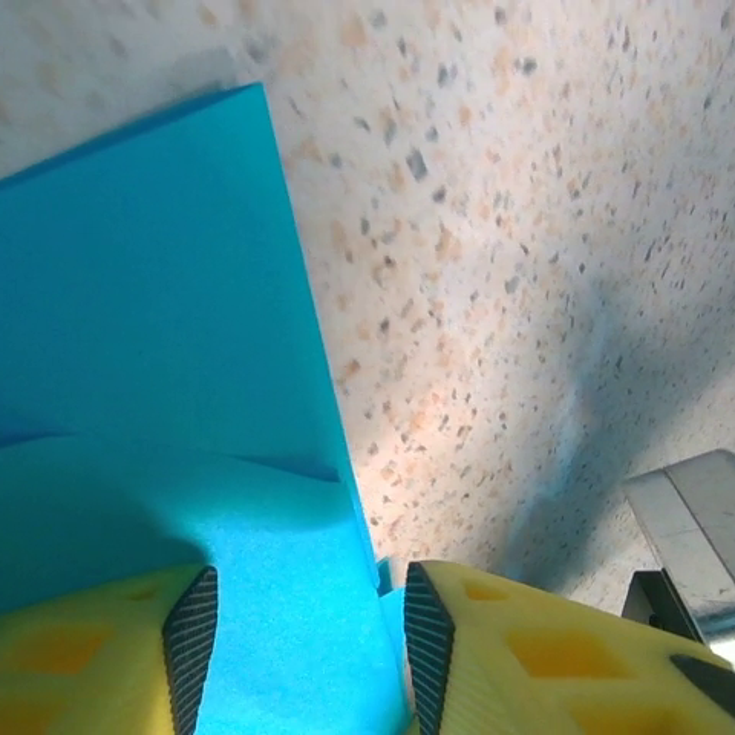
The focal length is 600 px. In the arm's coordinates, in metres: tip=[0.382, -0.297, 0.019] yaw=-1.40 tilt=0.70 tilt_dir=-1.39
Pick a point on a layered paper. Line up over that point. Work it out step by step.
Layered paper: at (84, 352)
Spot straight below the gripper: (273, 556)
Error right in the image: about -0.024 m
Error up in the image: about 0.044 m
Image right, in the arm's axes = (cos(yaw), sin(yaw)) = (cos(-1.40), sin(-1.40)) = (0.170, -0.985)
Image up, in the arm's axes = (-sin(yaw), cos(yaw)) = (0.985, 0.170)
Move = error right * image right + error up * image up = -0.024 * (0.170, -0.985) + 0.044 * (0.985, 0.170) = (0.039, 0.031) m
New position = tip + move = (0.382, -0.297) + (0.039, 0.031) = (0.421, -0.266) m
Distance to move = sqrt(0.039^2 + 0.031^2) = 0.050 m
Lined up before the move (within 0.02 m)? 0.050 >= 0.02, so no
